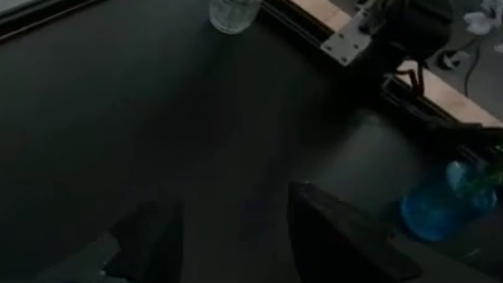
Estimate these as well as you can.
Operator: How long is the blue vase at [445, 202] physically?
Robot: That's around 9.1 cm.
